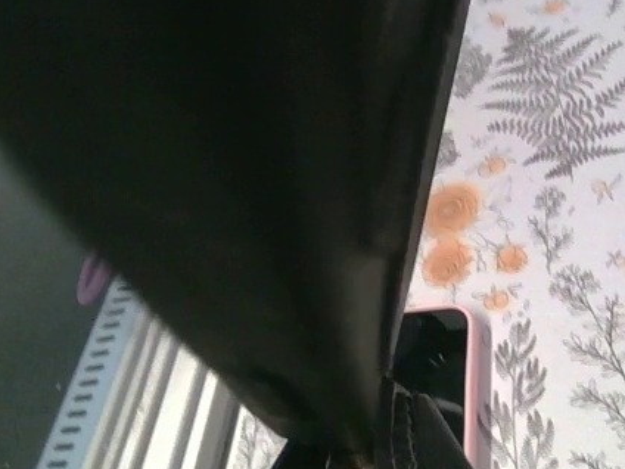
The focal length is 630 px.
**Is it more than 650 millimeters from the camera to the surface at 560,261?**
No

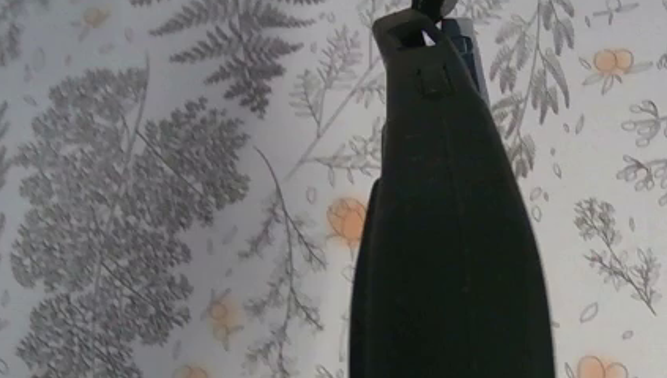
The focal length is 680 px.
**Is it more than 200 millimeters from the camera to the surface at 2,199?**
Yes

